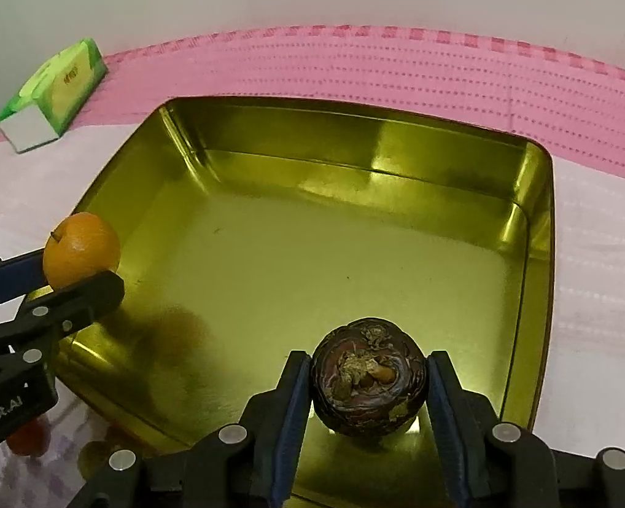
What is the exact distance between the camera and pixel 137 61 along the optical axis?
40.0cm

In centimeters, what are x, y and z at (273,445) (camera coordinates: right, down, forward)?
(-1.0, 4.2, 7.7)

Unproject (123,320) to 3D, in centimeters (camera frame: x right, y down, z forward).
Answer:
(-11.2, 3.8, 20.0)

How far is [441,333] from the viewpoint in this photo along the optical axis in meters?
0.163

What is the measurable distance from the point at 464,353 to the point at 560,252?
80 millimetres

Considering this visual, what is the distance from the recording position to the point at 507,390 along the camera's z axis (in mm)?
141

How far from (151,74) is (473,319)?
403 millimetres

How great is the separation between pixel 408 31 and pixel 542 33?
12.9cm

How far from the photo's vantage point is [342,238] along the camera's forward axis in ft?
0.657

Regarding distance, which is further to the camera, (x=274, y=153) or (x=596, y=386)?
(x=274, y=153)

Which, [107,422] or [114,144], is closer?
[107,422]

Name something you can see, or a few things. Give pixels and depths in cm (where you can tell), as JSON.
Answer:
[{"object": "gold square tin", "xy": [309, 168], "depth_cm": 23.1}, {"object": "green tissue box", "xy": [54, 97]}, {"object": "dark brown wrinkled fruit", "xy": [368, 382], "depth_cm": 10.3}]

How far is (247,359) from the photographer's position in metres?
0.175

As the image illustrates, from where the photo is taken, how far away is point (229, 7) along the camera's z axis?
35.2 centimetres

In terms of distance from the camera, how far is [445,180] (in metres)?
0.199

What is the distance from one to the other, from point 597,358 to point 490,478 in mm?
124

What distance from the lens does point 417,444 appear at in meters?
0.140

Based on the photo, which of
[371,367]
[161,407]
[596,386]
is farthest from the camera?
[161,407]
